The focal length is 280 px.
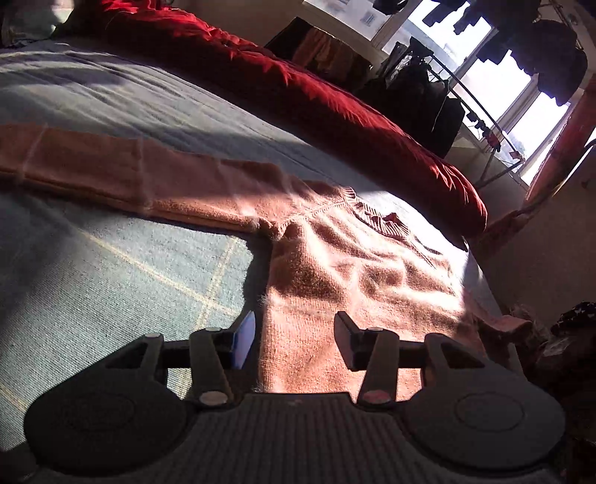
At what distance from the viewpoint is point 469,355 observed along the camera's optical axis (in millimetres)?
73

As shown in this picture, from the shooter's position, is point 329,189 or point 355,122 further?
point 355,122

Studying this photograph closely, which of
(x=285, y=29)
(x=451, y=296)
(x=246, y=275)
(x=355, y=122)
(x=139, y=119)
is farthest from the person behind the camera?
(x=285, y=29)

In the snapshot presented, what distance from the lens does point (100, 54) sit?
0.430m

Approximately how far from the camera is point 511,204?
1795 mm

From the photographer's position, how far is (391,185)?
0.806 metres

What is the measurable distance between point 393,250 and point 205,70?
65.5 cm

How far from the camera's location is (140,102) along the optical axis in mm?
370

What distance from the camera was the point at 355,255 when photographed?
0.367 meters

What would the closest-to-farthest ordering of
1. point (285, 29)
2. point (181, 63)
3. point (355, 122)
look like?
point (181, 63) → point (355, 122) → point (285, 29)

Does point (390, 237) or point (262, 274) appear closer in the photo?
point (262, 274)

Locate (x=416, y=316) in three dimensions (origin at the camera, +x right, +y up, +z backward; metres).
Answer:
(0.173, -0.093, -0.361)

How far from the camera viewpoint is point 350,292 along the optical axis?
0.308m

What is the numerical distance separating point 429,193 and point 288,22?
1.930 metres

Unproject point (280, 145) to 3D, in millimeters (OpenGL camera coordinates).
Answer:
(-31, 220, -549)

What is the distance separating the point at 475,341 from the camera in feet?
1.362

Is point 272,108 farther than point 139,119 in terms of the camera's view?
Yes

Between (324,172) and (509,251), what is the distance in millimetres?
1892

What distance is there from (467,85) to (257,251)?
2.913m

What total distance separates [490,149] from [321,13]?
6.895 feet

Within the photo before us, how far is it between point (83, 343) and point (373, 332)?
17.1cm

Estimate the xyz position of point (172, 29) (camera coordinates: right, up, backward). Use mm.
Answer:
(-354, 642, -549)

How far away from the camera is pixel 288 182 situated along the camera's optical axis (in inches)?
16.19
